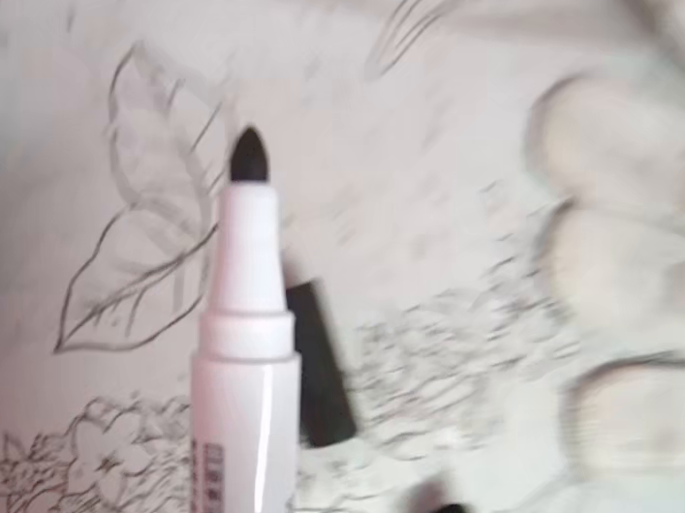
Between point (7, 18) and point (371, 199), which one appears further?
point (371, 199)

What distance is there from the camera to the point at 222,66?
15.6cm

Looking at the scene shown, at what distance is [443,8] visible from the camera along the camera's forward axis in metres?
0.179

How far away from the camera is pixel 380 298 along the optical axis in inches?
6.41

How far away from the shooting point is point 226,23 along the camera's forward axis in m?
0.158

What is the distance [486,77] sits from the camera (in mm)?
181

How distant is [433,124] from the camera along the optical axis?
17.4cm

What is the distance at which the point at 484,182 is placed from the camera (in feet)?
0.581

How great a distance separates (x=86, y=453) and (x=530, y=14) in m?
0.151

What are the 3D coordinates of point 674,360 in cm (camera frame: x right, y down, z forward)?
(8.7, 2.8, 19.0)

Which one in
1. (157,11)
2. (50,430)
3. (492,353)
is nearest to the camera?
(50,430)

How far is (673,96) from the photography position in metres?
0.197

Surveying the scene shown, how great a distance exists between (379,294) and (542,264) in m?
0.046

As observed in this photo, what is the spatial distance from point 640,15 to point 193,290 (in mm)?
138

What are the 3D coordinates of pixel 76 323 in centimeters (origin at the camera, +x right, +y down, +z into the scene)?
(-5.9, 1.4, 13.6)

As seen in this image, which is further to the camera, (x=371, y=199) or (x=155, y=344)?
(x=371, y=199)

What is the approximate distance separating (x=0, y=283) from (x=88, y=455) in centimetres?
4.0

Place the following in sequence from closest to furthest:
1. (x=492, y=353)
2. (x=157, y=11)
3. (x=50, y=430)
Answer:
(x=50, y=430), (x=157, y=11), (x=492, y=353)

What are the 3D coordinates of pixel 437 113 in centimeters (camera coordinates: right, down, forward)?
(2.1, -3.2, 17.5)

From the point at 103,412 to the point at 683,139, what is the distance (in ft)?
0.534

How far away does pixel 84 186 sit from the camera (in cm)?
14.1

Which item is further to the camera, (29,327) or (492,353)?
(492,353)

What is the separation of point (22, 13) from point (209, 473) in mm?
113
